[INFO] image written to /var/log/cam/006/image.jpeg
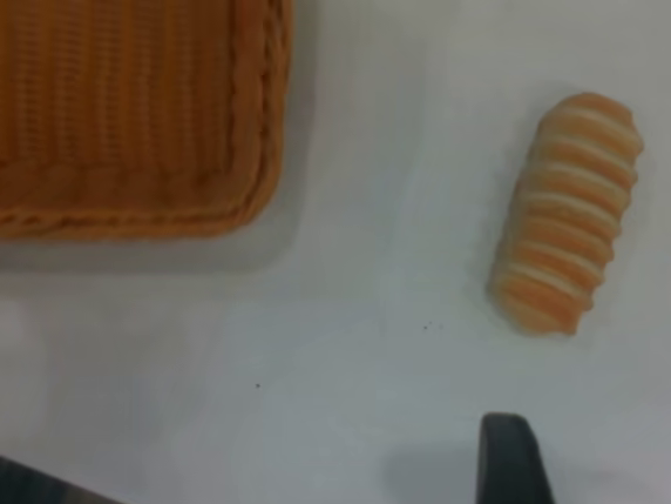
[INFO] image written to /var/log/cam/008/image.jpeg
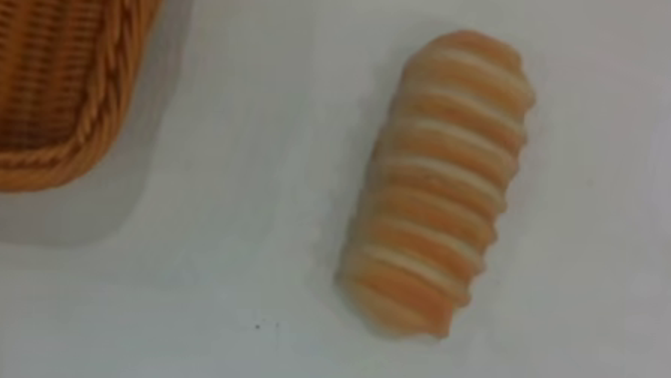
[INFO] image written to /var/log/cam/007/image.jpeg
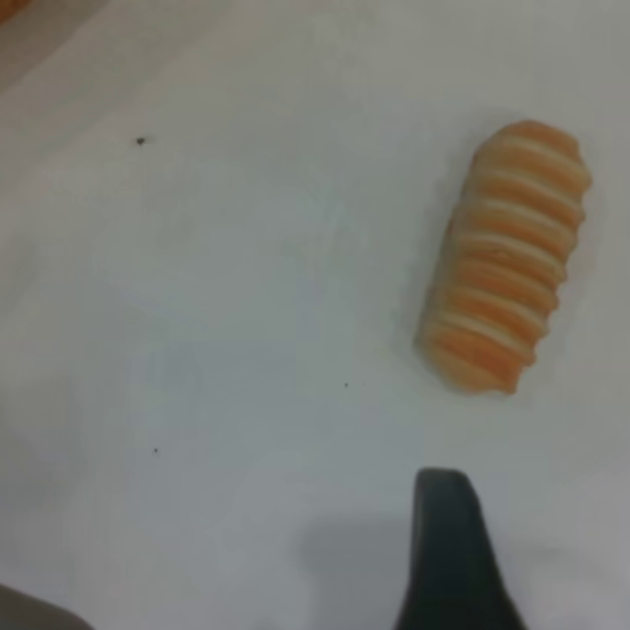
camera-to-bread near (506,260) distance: 39.6 cm
